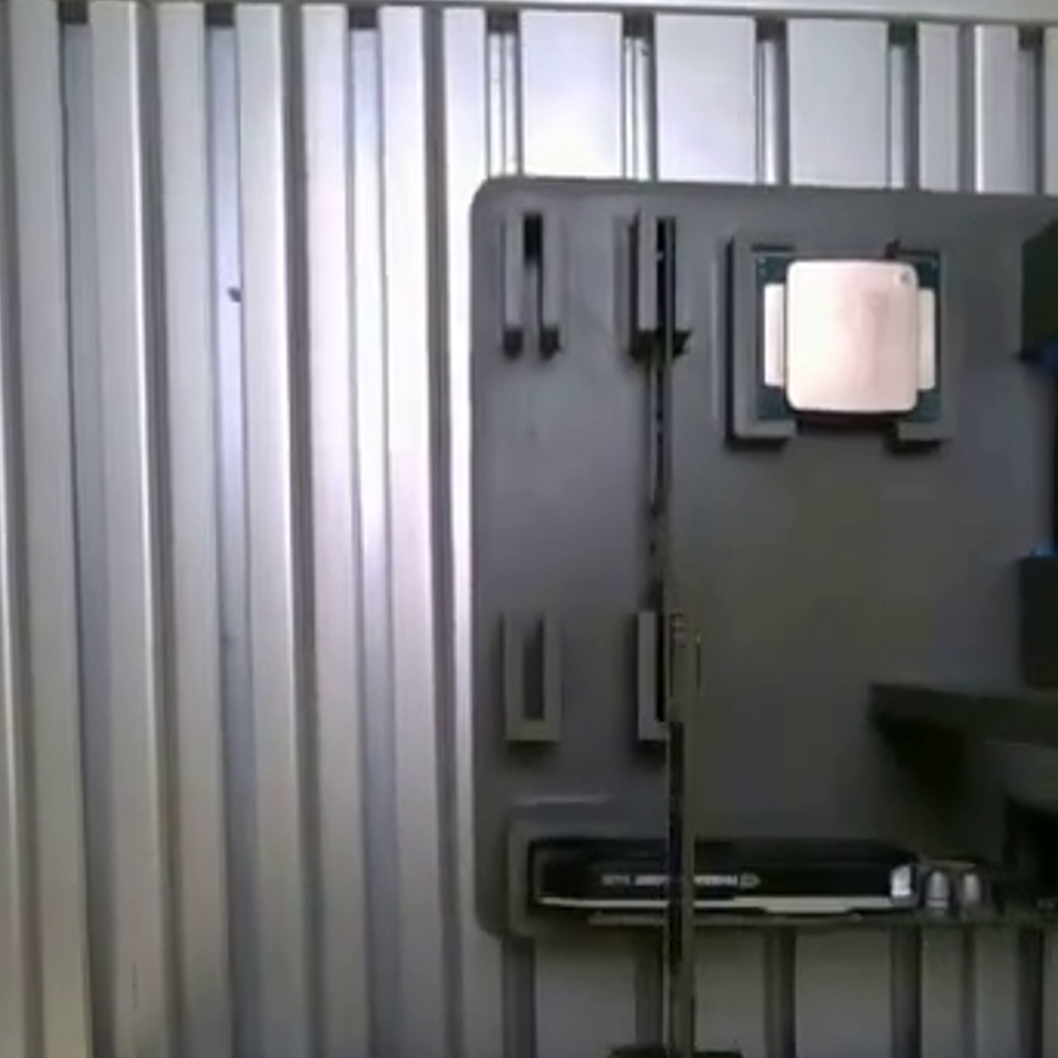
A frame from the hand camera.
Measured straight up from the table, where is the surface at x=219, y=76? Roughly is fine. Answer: Approx. 0 centimeters.
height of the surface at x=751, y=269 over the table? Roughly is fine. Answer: Approx. 2 centimeters.
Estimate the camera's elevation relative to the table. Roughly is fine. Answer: Approx. 36 centimeters.
